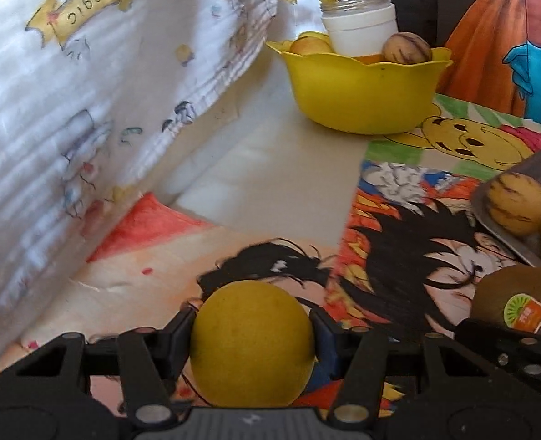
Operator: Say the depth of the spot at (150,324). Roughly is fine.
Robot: 19 centimeters
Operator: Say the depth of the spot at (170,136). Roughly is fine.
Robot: 23 centimeters
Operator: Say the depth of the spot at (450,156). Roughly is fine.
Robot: 33 centimeters
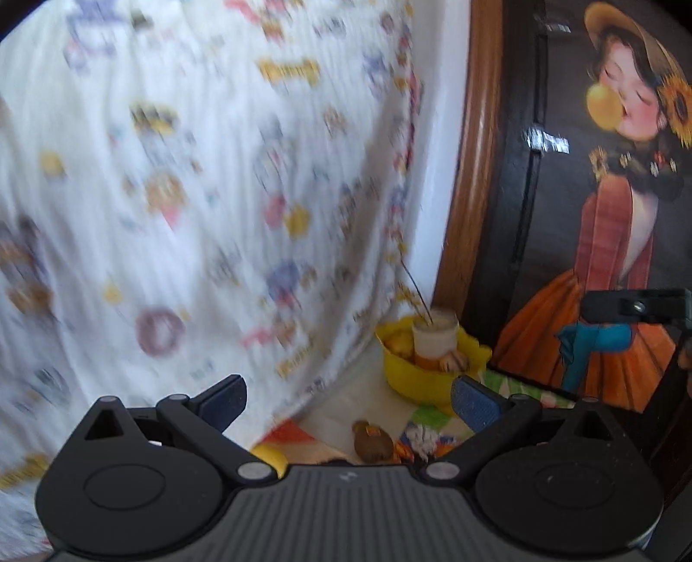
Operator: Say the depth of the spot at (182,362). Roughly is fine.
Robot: 21 centimeters
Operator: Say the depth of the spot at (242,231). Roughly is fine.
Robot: 24 centimeters
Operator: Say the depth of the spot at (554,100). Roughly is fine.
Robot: 61 centimeters
